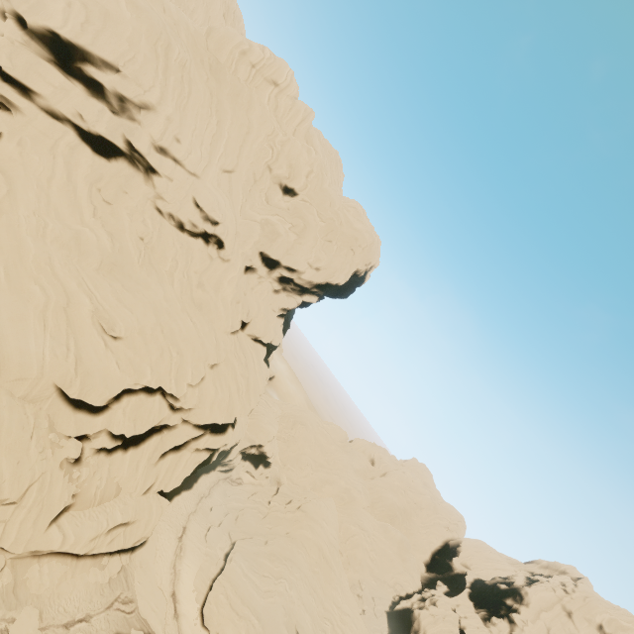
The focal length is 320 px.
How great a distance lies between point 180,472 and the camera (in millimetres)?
32281

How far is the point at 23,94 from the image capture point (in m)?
25.1

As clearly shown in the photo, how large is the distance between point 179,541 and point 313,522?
1854 centimetres

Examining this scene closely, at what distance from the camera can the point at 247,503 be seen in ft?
163

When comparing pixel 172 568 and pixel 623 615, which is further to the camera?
pixel 623 615

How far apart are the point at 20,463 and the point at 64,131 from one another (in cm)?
2591

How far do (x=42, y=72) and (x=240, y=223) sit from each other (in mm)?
18706

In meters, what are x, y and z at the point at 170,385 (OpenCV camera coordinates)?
(-12.38, 5.83, 26.86)

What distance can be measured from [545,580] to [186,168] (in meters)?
81.2

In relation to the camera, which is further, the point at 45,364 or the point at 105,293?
the point at 105,293

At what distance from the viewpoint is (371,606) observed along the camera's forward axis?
60.8 metres

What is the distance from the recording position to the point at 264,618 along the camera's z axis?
3528 cm

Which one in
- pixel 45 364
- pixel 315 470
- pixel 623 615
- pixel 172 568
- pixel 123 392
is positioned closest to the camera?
pixel 45 364

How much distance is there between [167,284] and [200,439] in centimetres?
1580

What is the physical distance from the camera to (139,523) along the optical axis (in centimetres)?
2880

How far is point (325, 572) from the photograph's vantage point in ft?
144

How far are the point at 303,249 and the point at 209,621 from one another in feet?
133

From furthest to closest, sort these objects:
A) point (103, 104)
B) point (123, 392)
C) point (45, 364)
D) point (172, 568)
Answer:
point (172, 568), point (103, 104), point (123, 392), point (45, 364)

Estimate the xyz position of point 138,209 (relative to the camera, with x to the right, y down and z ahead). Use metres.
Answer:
(-16.87, -10.14, 29.91)

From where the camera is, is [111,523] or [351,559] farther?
[351,559]

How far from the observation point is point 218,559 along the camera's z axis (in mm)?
39312

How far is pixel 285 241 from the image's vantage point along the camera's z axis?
35.6 meters

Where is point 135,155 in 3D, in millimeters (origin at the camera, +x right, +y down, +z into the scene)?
(-16298, -14522, 28422)
